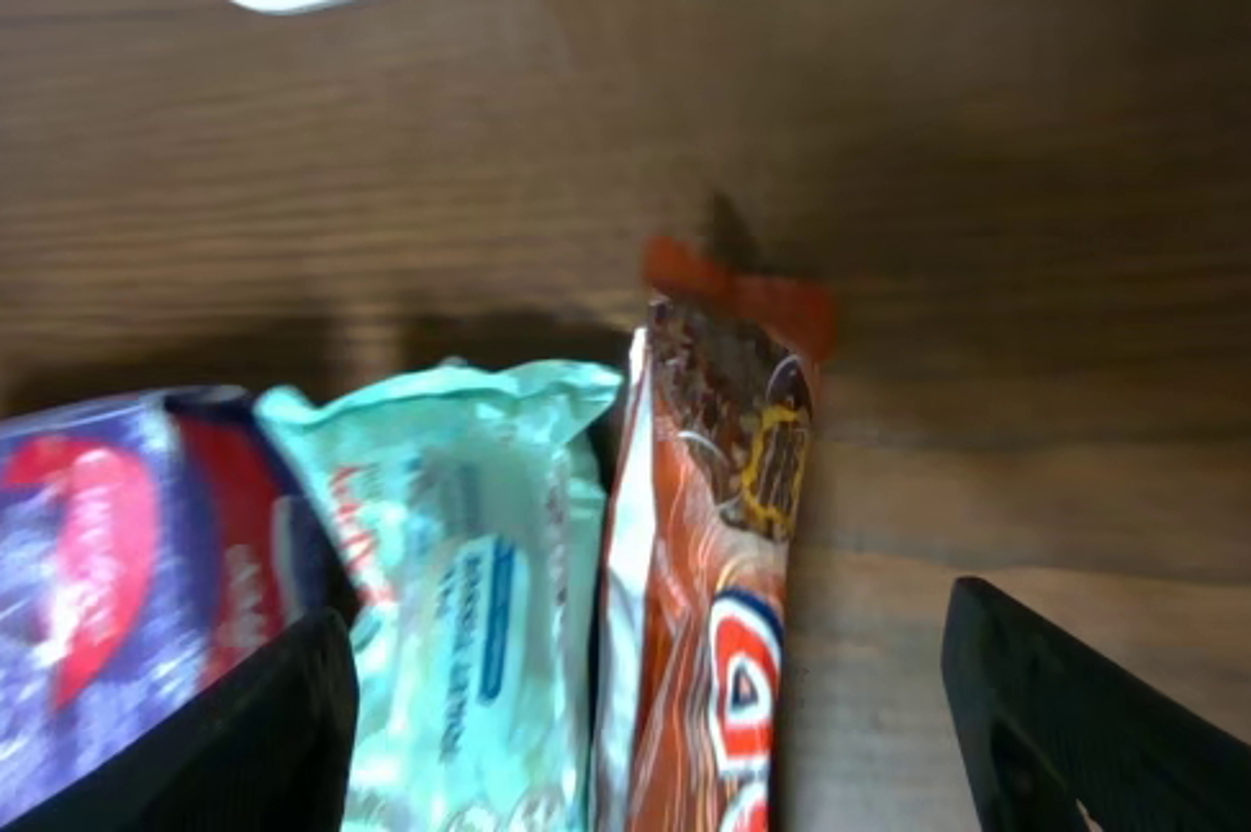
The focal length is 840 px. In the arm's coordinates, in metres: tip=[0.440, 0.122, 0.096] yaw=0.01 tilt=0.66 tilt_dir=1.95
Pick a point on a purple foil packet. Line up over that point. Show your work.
Purple foil packet: at (70, 553)
Where the gripper would land: (720, 610)
Offset right in the picture: about -0.139 m
Offset up in the picture: about 0.008 m
Picture right, in the arm's axes = (cos(yaw), sin(yaw)) = (cos(0.01), sin(0.01)) = (1.000, 0.010)
Picture up, in the arm's axes = (-sin(yaw), cos(yaw)) = (-0.010, 1.000)
Move = offset right * picture right + offset up * picture up = -0.139 * (1.000, 0.010) + 0.008 * (-0.010, 1.000) = (-0.139, 0.007) m
Target = tip + move = (0.440, 0.122) + (-0.139, 0.007) = (0.301, 0.129) m
Distance to move = sqrt((-0.139)^2 + 0.007^2) = 0.139 m
Lined up before moving (within 0.02 m)? 0.139 >= 0.02, so no
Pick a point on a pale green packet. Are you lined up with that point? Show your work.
Pale green packet: at (445, 468)
Where the gripper would land: (720, 610)
Offset right in the picture: about -0.059 m
Offset up in the picture: about 0.028 m
Picture right, in the arm's axes = (cos(yaw), sin(yaw)) = (cos(0.01), sin(0.01)) = (1.000, 0.010)
Picture up, in the arm's axes = (-sin(yaw), cos(yaw)) = (-0.010, 1.000)
Move = offset right * picture right + offset up * picture up = -0.059 * (1.000, 0.010) + 0.028 * (-0.010, 1.000) = (-0.059, 0.027) m
Target = tip + move = (0.440, 0.122) + (-0.059, 0.027) = (0.381, 0.149) m
Distance to move = sqrt((-0.059)^2 + 0.027^2) = 0.065 m
Lined up (within 0.02 m)? 0.065 >= 0.02, so no
